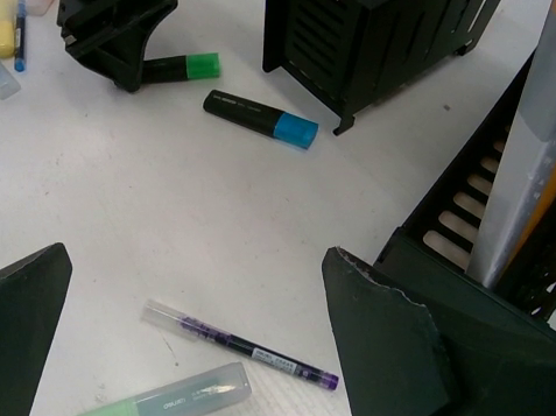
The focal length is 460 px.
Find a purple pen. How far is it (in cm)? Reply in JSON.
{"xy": [244, 351], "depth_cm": 31.2}
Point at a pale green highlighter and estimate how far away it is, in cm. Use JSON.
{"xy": [159, 408], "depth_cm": 28.6}
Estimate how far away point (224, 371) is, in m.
0.303
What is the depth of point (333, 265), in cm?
14.2
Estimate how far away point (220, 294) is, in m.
0.338
